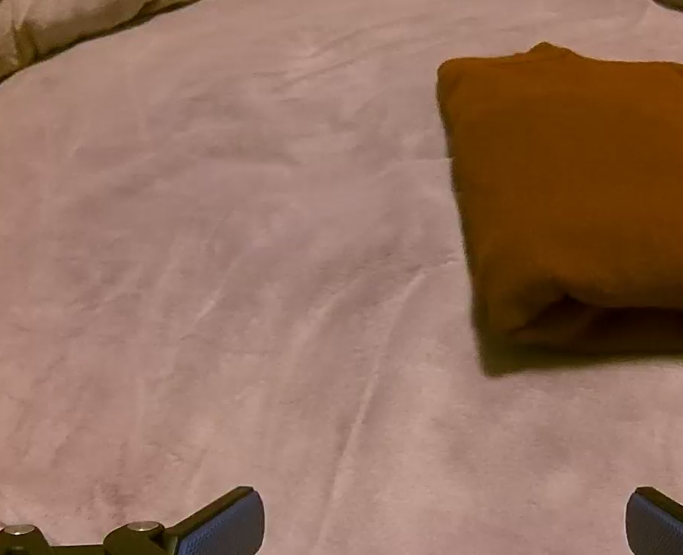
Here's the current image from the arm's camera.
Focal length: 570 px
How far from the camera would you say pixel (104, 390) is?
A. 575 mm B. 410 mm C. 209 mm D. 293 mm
D. 293 mm
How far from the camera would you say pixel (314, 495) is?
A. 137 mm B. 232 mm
B. 232 mm
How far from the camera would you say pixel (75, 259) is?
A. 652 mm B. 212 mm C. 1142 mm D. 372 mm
D. 372 mm
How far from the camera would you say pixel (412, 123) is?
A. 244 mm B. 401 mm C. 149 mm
B. 401 mm
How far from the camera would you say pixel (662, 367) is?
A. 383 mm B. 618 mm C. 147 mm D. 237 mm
D. 237 mm
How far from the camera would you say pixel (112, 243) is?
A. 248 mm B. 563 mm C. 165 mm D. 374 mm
D. 374 mm
